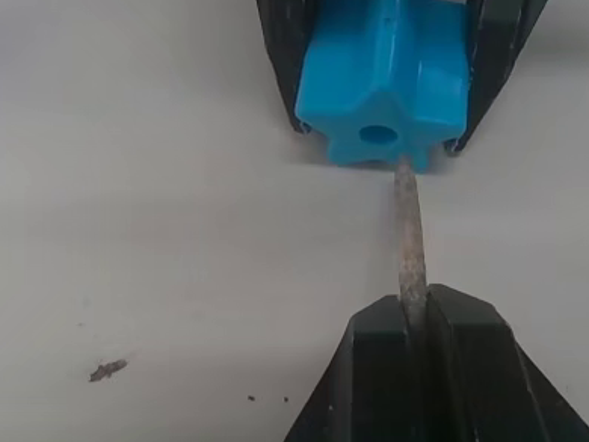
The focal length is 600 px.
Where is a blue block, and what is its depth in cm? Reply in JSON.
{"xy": [384, 88], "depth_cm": 10.3}
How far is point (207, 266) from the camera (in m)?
0.120
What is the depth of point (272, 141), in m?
0.131
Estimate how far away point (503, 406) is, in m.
0.065
